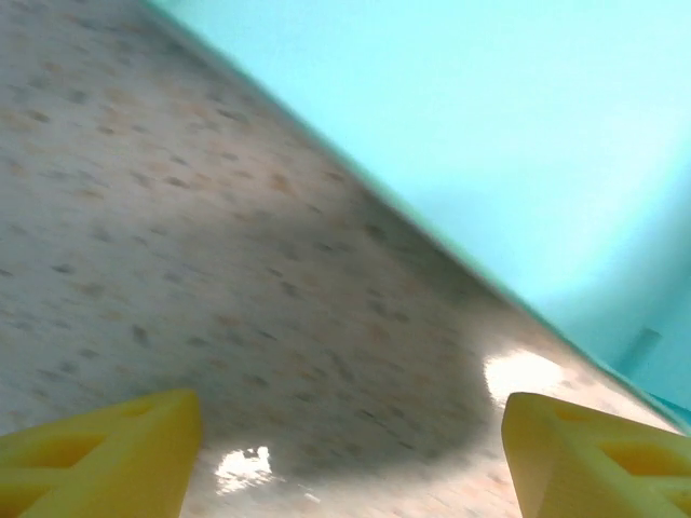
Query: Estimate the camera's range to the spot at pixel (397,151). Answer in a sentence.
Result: The range from the camera to the spot at pixel (397,151) is 9.9 cm.
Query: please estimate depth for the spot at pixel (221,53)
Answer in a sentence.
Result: The z-distance from the camera to the spot at pixel (221,53) is 9.3 cm.
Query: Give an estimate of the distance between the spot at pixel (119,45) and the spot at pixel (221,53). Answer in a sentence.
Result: Measured point to point, the spot at pixel (119,45) and the spot at pixel (221,53) are 2.2 cm apart.
